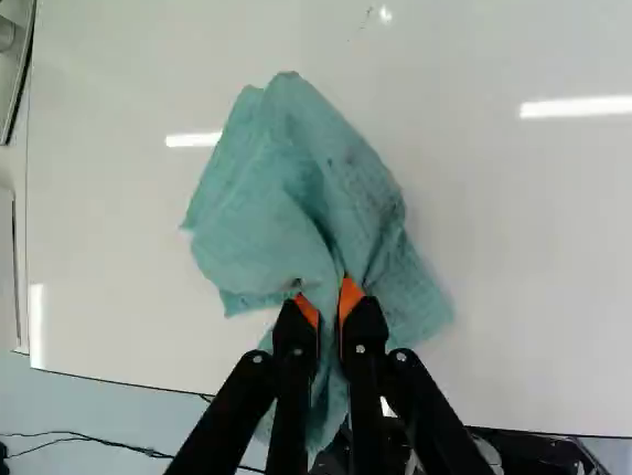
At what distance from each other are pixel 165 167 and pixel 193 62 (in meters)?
0.104

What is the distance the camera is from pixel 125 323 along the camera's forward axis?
10.72 inches

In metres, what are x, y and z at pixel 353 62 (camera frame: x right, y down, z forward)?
(0.031, -0.143, 0.218)

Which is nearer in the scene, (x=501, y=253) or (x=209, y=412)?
(x=209, y=412)

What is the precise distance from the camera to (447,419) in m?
0.092

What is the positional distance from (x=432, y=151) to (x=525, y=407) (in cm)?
19.7

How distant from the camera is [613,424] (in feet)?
0.525

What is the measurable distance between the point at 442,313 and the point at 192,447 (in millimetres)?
170

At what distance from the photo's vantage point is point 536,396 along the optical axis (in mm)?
174

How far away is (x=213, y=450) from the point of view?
87 mm

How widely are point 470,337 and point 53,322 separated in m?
0.428

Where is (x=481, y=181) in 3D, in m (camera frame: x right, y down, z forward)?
(0.122, -0.041, 0.190)

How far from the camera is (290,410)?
0.324 feet

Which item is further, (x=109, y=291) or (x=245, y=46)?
(x=109, y=291)

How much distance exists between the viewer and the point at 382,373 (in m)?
0.117

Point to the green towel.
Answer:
[263,235]

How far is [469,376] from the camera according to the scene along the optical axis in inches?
7.35

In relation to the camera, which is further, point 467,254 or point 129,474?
point 129,474
